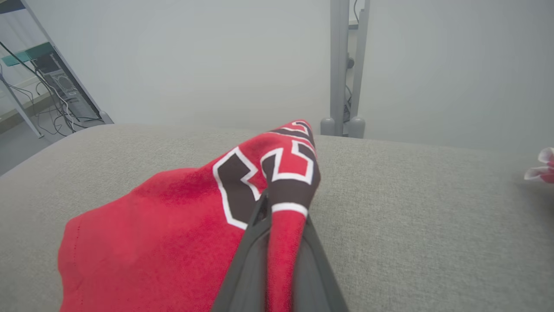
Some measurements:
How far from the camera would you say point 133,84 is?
It's about 70.2 cm away.
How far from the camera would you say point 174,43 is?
It's about 55.2 cm away.
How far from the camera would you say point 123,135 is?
It's about 44.0 cm away.
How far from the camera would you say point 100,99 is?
It's about 80.1 cm away.
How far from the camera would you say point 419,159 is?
It's about 27.6 cm away.
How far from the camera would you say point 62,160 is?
It's about 38.9 cm away.
